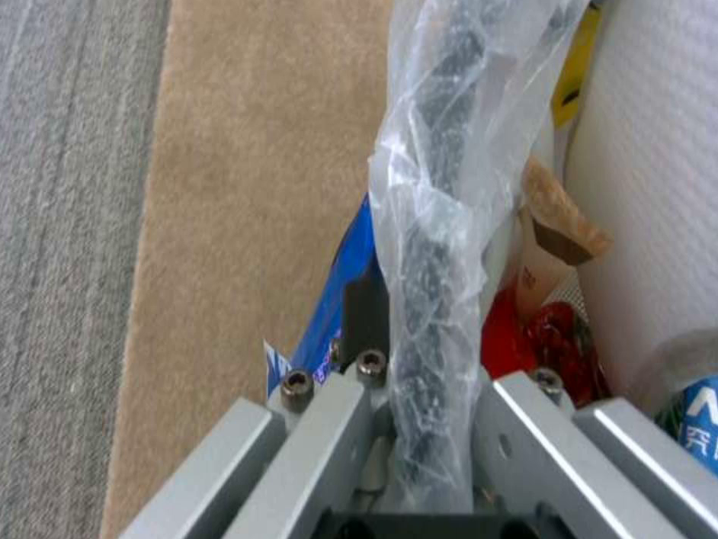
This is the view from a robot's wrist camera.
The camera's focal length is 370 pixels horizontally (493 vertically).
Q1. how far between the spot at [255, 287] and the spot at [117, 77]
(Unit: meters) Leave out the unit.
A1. 0.284

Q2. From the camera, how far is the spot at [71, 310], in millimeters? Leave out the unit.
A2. 405

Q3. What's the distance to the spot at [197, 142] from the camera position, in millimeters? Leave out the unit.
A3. 471

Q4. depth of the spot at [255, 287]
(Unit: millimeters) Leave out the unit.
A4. 441

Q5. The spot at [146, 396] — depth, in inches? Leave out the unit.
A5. 15.4

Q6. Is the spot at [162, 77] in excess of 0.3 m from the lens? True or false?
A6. True.

